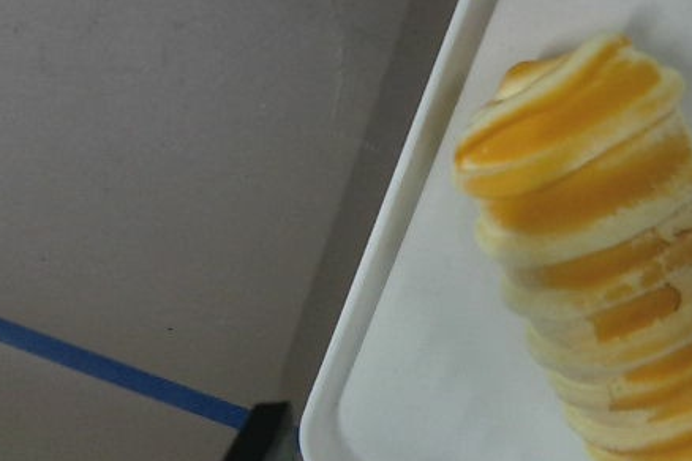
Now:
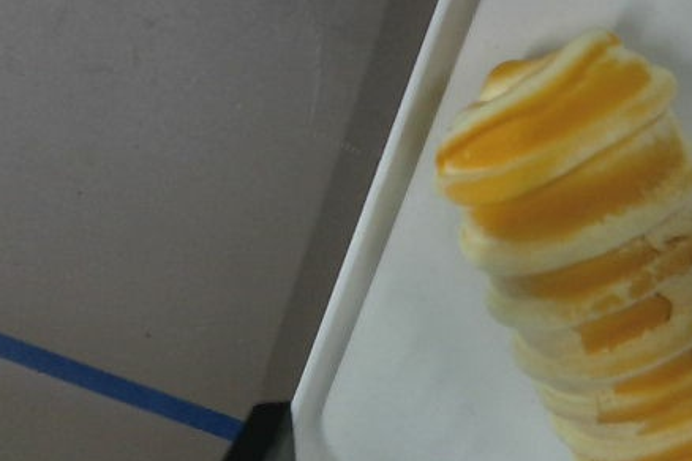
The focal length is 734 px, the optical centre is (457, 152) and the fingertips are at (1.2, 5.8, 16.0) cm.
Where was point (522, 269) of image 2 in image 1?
[536, 260]
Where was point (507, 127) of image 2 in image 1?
[523, 123]
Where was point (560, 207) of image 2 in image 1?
[573, 200]
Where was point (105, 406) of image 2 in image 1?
[124, 400]
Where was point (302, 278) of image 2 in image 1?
[321, 273]
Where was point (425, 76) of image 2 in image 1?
[444, 77]
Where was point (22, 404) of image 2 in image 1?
[44, 398]
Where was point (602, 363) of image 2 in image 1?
[613, 351]
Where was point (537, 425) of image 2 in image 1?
[550, 414]
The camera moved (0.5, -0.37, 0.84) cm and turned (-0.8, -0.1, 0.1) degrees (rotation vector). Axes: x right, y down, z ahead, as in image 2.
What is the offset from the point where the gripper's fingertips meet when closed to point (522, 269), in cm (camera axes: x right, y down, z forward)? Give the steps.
In image 1: (536, 260)
Lens distortion: small
Corrected for the turn = (536, 260) rotated by (0.8, 0.1, -0.1) degrees = (537, 249)
Shift in y = 249 - 269 = -20 px
Pixels from centre = 249 - 152 = 97 px
Depth = (focal length · move down - pixels from centre · move ahead) / shift = (734 · (-0.37) - 97 · 0.84) / (-20) = (-271.58 - 81.48) / (-20) = -353.06 / (-20) = 17.7 cm
Right of the camera = (x - centre x) · depth / focal length = (522 - 457) · 17.7 / 734 = 1.6 cm
Down from the camera = (y - centre y) · depth / focal length = (269 - 152) · 17.7 / 734 = 2.8 cm
Offset = (right, down, depth) - fingertips = (1.6, 2.8, 17.7) - (1.2, 5.8, 16.0) = (0.4, -3.0, 1.7) cm
Is that point where the fingertips would close? no
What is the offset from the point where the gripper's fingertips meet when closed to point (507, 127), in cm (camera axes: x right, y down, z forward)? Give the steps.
In image 1: (523, 123)
Lens distortion: small
Corrected for the turn = (523, 123) rotated by (0.8, 0.1, -0.1) degrees = (524, 113)
Shift in x = 524 - 507 = 17 px
Pixels from centre = 524 - 457 = 67 px
Depth = (focal length · move right - pixels from centre · move ahead) / shift = (734 · 0.5 - 67 · 0.84) / 17 = (367 - 56.28) / 17 = 310.72 / 17 = 18.3 cm
Right of the camera = (x - centre x) · depth / focal length = (507 - 457) · 18.3 / 734 = 1.2 cm
Down from the camera = (y - centre y) · depth / focal length = (127 - 152) · 18.3 / 734 = -0.6 cm
Offset = (right, down, depth) - fingertips = (1.2, -0.6, 18.3) - (1.2, 5.8, 16.0) = (0.0, -6.4, 2.3) cm
Is that point where the fingertips would close? no
